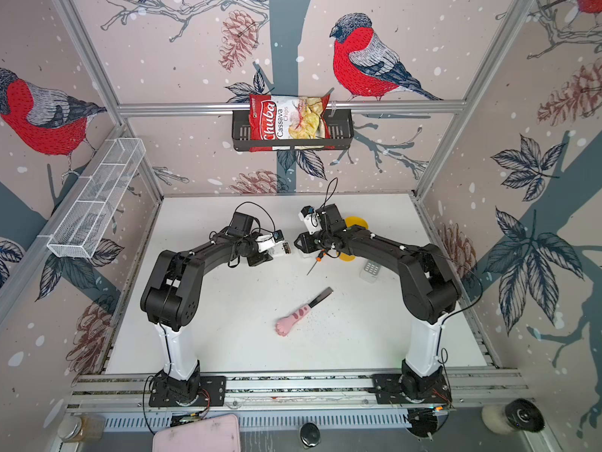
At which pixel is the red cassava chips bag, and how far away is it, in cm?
(276, 122), 88.8 cm
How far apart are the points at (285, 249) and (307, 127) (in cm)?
42.5
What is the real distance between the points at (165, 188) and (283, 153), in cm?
56.3
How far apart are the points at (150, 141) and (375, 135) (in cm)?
87.6
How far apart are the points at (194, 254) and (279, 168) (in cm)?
70.8
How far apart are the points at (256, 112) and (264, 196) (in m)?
0.451
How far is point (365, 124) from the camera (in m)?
1.035
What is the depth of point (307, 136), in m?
0.897
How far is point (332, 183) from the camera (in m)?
0.774
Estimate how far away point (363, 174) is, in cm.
121.1
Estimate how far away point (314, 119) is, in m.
0.876
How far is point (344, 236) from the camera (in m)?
0.715
